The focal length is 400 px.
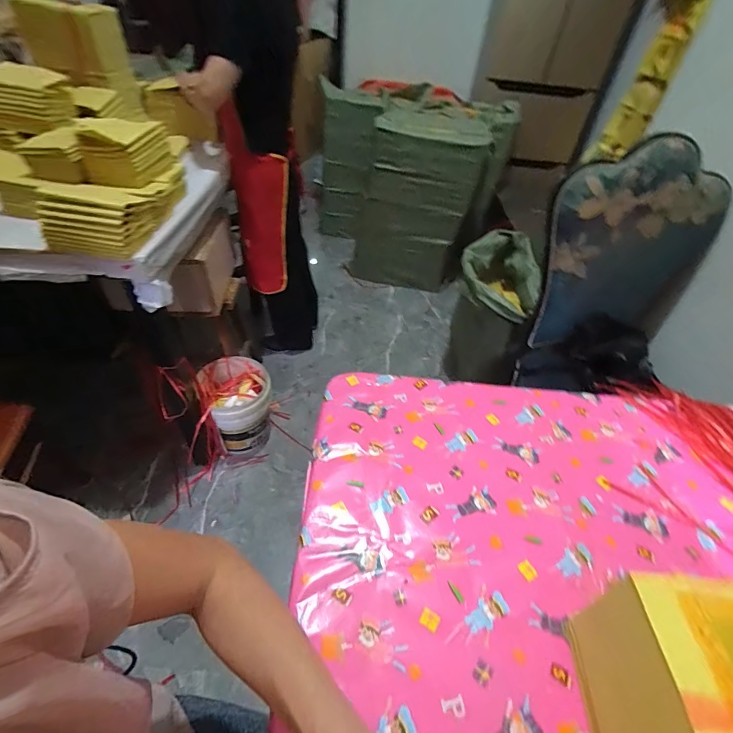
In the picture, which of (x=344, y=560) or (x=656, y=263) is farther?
(x=656, y=263)

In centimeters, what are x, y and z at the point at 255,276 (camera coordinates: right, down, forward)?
(-42.9, -34.9, 153.4)

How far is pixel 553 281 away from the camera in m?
1.155

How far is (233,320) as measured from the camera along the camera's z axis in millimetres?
1741

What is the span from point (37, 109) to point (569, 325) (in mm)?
1608

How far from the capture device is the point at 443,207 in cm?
182.5

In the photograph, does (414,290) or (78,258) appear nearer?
(78,258)

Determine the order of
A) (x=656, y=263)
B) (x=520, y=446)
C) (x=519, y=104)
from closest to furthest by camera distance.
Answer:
(x=520, y=446), (x=656, y=263), (x=519, y=104)

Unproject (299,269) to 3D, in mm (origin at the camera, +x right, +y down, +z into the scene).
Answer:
(-277, -405, 1656)

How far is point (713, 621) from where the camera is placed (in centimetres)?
35.7

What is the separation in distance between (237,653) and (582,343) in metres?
1.171

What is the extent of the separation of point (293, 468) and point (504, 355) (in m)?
0.871

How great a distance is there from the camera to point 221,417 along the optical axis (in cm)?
127.2

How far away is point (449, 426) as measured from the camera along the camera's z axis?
2.199 ft

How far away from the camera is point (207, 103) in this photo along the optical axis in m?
1.123

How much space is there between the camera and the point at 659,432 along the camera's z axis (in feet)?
2.280

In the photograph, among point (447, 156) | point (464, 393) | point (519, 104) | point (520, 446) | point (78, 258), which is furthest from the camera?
point (519, 104)

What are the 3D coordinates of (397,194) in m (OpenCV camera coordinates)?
(0.149, -0.831, 1.913)

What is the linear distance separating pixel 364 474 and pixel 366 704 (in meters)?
0.262

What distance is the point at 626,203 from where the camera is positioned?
1.002m

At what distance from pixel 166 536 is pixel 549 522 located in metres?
0.499

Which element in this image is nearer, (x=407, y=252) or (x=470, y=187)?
(x=470, y=187)

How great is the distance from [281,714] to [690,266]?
137.5cm
